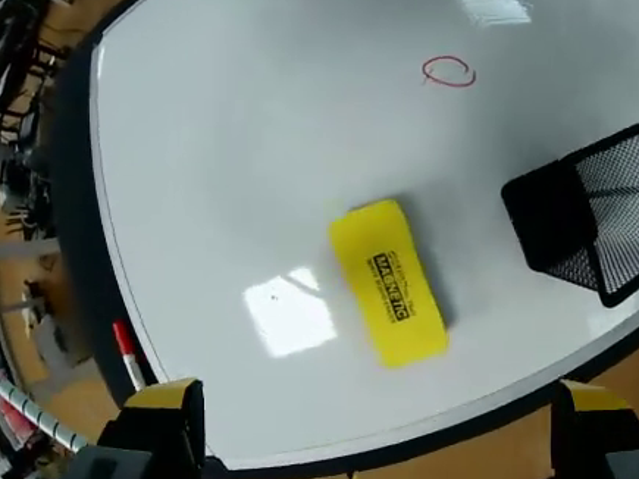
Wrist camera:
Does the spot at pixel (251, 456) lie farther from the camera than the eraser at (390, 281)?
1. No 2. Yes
2. Yes

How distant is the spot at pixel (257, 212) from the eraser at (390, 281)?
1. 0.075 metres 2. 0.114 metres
2. 0.114 metres

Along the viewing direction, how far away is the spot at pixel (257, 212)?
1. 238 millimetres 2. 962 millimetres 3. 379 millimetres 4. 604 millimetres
1. 238 millimetres

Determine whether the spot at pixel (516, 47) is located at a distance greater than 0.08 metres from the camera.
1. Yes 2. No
1. Yes

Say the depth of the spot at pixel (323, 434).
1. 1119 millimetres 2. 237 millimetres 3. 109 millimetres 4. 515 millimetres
2. 237 millimetres

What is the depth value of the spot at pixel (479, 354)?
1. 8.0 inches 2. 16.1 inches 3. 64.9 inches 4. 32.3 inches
1. 8.0 inches

